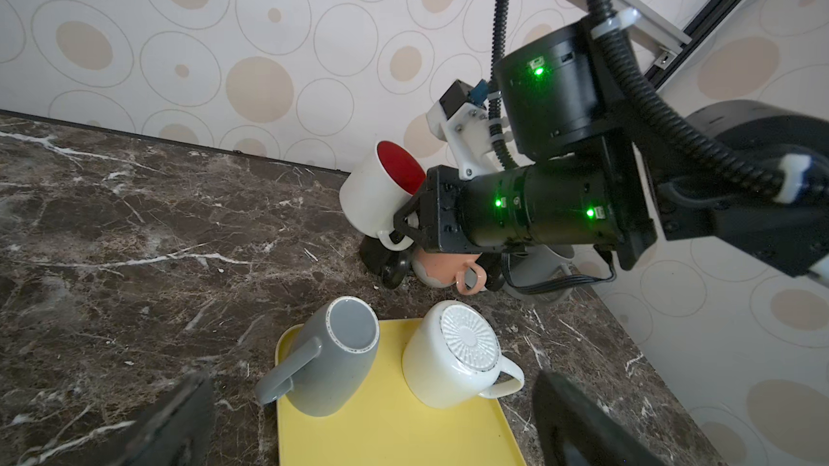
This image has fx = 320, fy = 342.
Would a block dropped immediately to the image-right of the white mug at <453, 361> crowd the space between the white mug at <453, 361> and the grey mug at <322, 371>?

no

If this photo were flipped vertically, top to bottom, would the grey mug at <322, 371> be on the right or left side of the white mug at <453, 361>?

left

